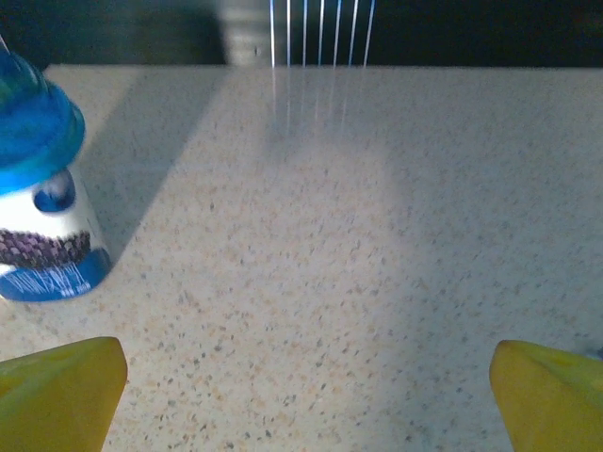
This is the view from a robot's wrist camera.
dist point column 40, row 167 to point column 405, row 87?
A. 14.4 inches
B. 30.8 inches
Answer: A. 14.4 inches
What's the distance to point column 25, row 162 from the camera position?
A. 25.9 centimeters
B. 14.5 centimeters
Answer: B. 14.5 centimeters
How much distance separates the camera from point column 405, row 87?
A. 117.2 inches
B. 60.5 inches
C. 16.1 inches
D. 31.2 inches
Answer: C. 16.1 inches
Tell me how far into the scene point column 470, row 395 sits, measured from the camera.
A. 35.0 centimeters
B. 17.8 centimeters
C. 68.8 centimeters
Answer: B. 17.8 centimeters
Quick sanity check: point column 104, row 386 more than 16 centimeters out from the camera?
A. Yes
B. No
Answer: B. No
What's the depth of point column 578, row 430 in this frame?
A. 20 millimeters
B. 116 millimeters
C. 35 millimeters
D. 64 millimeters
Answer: D. 64 millimeters
